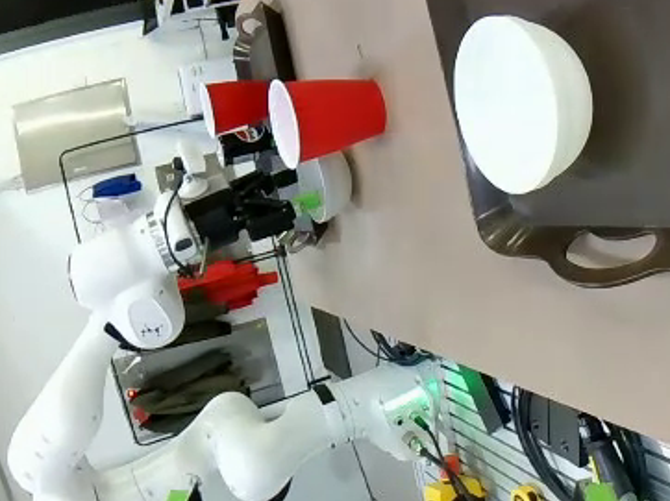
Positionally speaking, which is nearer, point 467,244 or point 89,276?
point 467,244

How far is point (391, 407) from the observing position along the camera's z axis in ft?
3.720

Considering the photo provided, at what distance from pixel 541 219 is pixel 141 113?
176.18 inches

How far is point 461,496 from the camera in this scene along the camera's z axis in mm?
1041

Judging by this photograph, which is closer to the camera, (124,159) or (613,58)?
(613,58)

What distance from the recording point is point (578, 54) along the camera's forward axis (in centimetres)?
39.9

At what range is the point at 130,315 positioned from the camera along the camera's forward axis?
836 millimetres

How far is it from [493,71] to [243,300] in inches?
162.78

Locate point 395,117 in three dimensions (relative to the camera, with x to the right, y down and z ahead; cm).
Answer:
(6.2, -14.1, 70.0)

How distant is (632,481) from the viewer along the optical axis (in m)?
0.647

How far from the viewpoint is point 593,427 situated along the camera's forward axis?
68.0cm

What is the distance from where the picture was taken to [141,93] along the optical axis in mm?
4572

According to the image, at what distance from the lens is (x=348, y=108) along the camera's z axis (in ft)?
2.285

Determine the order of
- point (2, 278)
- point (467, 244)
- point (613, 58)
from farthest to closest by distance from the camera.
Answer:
point (2, 278), point (467, 244), point (613, 58)

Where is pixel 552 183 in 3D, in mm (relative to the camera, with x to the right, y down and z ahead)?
(155, -50, 465)

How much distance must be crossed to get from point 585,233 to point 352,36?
0.416 metres

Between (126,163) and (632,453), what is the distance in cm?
440.4

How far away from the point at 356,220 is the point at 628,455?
46.0cm

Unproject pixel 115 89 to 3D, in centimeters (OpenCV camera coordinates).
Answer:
(-155.6, -115.6, 452.3)

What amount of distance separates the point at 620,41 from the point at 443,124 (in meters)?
0.256

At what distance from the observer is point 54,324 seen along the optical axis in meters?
4.444

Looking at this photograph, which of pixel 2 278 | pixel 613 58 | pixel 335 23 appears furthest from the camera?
pixel 2 278
